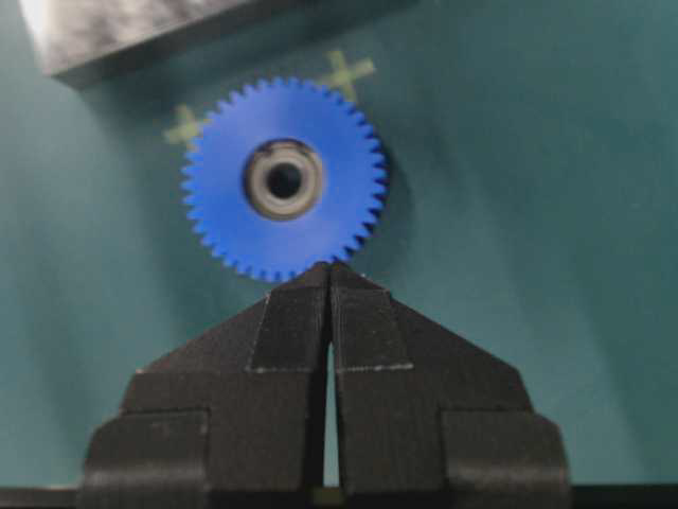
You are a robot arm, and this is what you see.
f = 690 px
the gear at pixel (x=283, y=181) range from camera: 29 cm
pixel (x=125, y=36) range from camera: 29 cm
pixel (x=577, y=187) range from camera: 29 cm
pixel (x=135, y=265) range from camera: 31 cm
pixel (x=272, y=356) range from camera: 10 cm
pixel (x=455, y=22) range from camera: 30 cm
